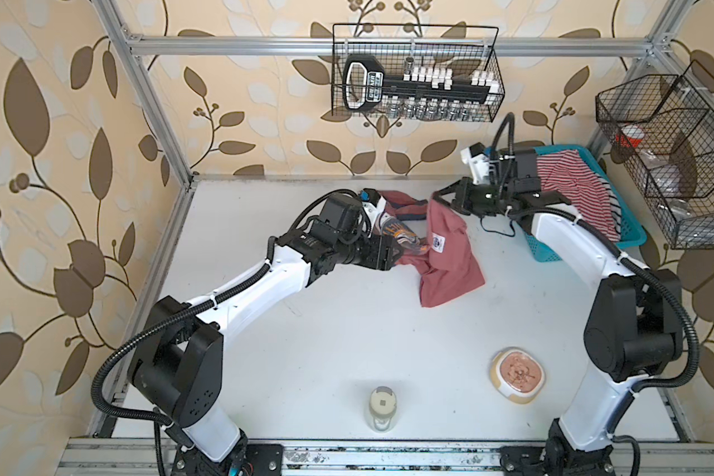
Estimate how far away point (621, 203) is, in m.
1.033
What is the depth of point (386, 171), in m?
1.251
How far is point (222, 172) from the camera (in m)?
1.265
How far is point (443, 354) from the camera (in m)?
0.892
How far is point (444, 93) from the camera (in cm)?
84.1
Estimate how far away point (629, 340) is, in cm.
50.5
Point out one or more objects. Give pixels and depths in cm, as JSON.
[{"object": "beige round container pink lid", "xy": [518, 374], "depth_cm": 84.0}, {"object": "small clear jar", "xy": [382, 411], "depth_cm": 72.5}]
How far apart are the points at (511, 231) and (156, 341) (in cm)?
62.4
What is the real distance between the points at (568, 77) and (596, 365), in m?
0.754
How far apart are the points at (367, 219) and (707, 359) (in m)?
0.736
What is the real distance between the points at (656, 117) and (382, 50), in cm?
62.5
